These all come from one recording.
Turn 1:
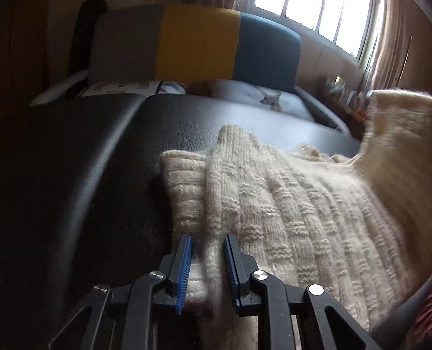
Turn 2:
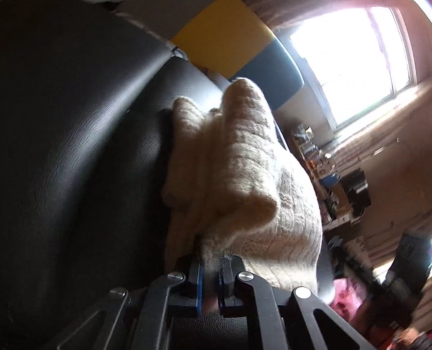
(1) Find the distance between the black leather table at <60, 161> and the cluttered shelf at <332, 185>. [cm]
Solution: roughly 245.8 centimeters
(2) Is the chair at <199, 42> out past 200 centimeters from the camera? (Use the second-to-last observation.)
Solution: no
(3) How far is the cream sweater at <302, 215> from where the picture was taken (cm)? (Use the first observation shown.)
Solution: roughly 14.6 centimeters
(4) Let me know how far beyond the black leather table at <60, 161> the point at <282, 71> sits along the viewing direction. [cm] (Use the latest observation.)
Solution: roughly 86.4 centimeters
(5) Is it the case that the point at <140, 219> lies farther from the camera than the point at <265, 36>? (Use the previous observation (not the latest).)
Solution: no
